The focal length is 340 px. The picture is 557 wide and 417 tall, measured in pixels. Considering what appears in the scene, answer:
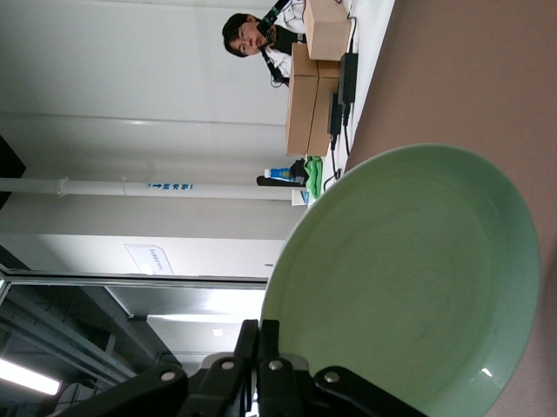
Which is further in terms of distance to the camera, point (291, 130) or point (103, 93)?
point (103, 93)

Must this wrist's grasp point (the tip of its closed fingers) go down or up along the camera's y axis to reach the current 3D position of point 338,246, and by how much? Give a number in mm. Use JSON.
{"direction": "up", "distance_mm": 44}

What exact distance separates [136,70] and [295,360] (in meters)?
2.82

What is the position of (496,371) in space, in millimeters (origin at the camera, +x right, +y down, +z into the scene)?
(126, 93, 195)

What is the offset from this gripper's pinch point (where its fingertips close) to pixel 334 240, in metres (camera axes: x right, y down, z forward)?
(0.038, -0.048, 0.009)

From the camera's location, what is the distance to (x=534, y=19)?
0.23m

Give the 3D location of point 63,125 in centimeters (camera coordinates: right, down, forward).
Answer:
(-183.4, -73.1, 281.0)

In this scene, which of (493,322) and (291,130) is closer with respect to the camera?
(493,322)

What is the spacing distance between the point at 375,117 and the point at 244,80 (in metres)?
2.18

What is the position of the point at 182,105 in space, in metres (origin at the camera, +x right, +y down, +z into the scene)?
(-0.793, -0.858, 2.696)

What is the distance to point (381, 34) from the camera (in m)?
0.59

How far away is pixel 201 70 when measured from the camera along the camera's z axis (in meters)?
2.50

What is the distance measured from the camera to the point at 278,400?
91mm

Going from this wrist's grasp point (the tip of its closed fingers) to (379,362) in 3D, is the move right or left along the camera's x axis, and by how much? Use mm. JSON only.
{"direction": "right", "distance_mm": 69}

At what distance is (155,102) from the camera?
8.794ft

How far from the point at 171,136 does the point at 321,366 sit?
117.29 inches

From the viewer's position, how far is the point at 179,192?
9.932 ft

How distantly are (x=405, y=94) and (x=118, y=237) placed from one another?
2.89 metres

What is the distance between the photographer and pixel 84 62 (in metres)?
2.44

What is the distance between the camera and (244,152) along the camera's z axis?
9.935 feet

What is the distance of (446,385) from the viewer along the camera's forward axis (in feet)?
0.67

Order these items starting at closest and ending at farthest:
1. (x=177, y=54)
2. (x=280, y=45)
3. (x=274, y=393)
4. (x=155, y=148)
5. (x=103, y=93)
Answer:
1. (x=274, y=393)
2. (x=280, y=45)
3. (x=177, y=54)
4. (x=103, y=93)
5. (x=155, y=148)

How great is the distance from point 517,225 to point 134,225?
3.08m

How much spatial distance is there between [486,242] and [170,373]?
17.8cm

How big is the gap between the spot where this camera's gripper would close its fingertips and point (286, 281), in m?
0.03

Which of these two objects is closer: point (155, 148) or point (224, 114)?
point (224, 114)

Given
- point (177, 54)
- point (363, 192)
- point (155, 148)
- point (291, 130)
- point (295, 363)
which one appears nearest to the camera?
point (295, 363)
